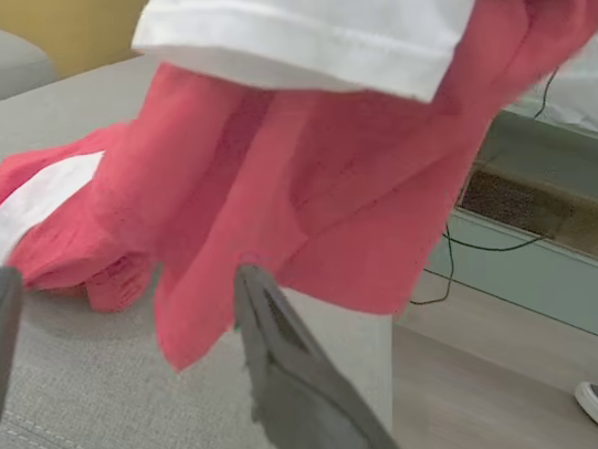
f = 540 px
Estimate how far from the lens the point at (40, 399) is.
29.9 centimeters
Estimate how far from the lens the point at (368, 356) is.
45.6 centimeters
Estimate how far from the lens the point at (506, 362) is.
124.8 centimeters
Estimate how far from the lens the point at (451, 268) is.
148.6 centimeters
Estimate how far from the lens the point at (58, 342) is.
32.7 centimeters
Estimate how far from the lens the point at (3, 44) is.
89.8 centimeters
